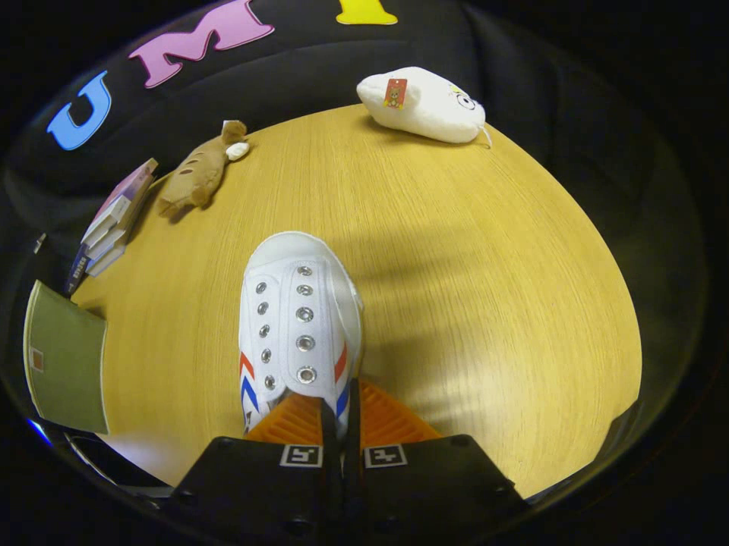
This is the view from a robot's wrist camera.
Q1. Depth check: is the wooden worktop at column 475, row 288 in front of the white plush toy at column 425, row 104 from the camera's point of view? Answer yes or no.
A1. Yes.

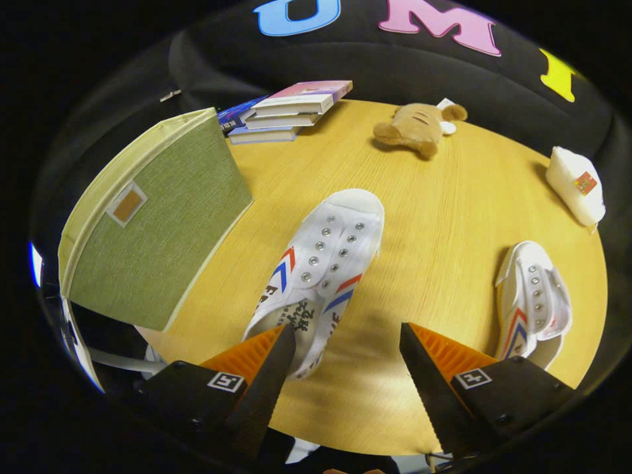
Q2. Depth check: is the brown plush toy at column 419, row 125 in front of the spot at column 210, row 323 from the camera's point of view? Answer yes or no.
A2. No.

